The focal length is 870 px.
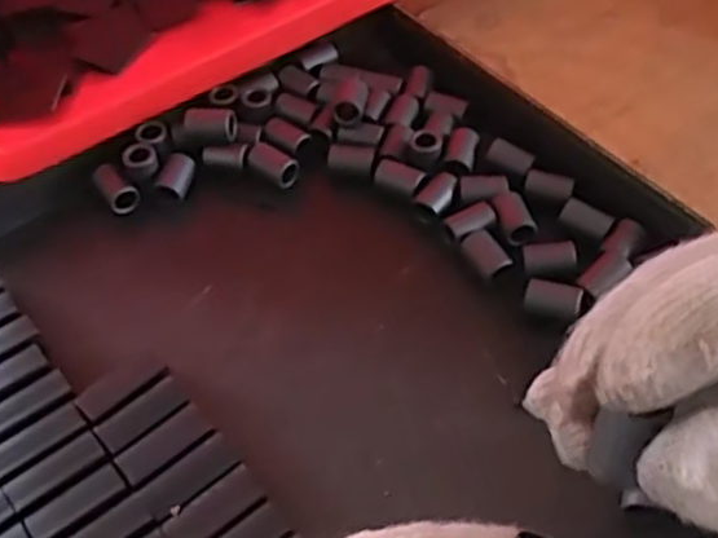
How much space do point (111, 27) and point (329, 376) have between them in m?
0.203

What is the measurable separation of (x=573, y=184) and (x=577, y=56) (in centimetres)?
10.4

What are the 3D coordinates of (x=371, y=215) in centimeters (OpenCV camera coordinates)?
(0.6, -2.3, 36.8)

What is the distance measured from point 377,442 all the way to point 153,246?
13.2 centimetres

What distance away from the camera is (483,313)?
333 millimetres

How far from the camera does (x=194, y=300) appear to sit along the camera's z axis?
1.138 feet

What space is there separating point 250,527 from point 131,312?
106mm

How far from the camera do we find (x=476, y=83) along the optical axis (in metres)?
0.394

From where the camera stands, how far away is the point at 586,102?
1.350ft

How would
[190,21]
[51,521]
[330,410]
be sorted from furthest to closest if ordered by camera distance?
[190,21] > [330,410] > [51,521]

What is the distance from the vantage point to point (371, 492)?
0.295m

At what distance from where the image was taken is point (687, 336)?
0.160 meters

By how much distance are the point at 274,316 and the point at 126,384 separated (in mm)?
63

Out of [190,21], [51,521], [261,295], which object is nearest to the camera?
[51,521]

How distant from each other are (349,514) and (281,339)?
75mm

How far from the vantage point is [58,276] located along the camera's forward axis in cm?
35.3

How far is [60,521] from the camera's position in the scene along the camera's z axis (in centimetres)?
27.9

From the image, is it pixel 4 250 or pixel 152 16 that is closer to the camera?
pixel 4 250

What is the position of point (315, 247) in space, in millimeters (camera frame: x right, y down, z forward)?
(-18, -9, 365)

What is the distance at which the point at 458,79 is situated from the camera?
1.310 feet

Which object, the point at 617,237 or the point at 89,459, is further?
the point at 617,237

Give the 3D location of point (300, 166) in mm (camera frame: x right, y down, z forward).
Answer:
(-25, -45, 381)
